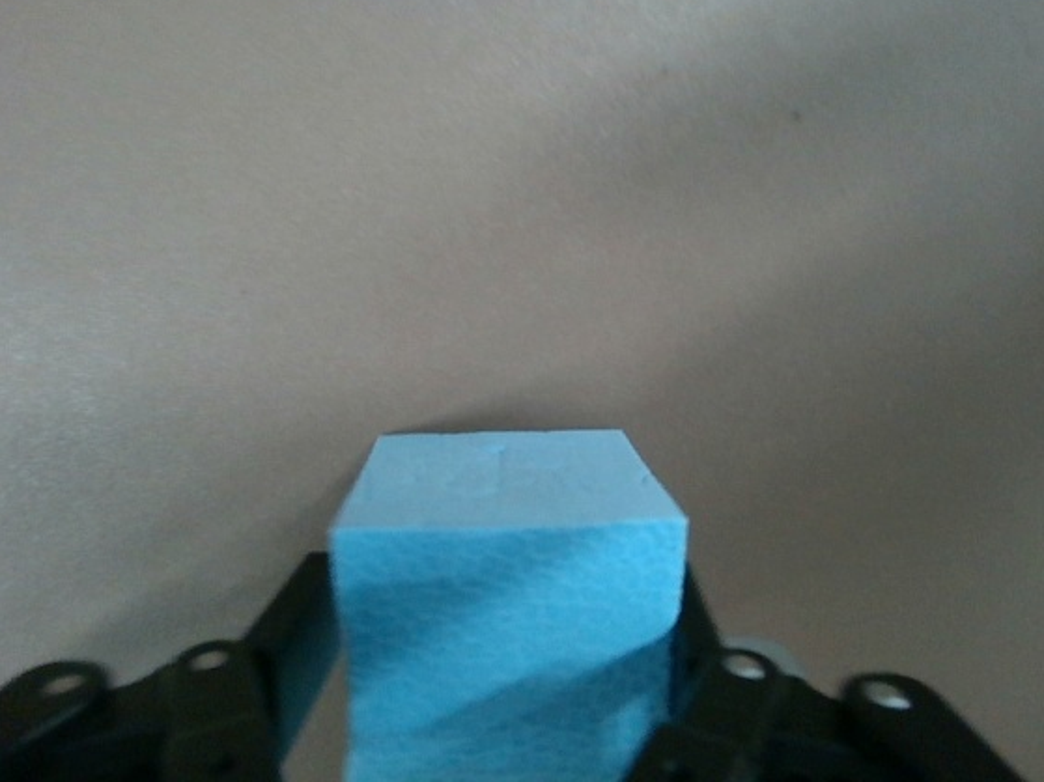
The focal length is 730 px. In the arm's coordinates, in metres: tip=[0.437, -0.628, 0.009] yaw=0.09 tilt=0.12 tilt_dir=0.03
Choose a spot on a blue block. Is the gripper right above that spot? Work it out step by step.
Blue block: at (508, 566)
Where the gripper would land: (496, 615)
Error right in the image: about 0.002 m
Error up in the image: about 0.028 m
Image right, in the arm's axes = (cos(yaw), sin(yaw)) = (cos(0.09), sin(0.09)) = (0.996, 0.090)
Image up, in the arm's axes = (-sin(yaw), cos(yaw)) = (-0.090, 0.996)
Move = error right * image right + error up * image up = 0.002 * (0.996, 0.090) + 0.028 * (-0.090, 0.996) = (-0.001, 0.028) m
Goal = tip + move = (0.437, -0.628) + (-0.001, 0.028) = (0.436, -0.600) m
Length of the move = sqrt((-0.001)^2 + 0.028^2) = 0.028 m
Lined up (within 0.02 m)? 0.028 >= 0.02, so no
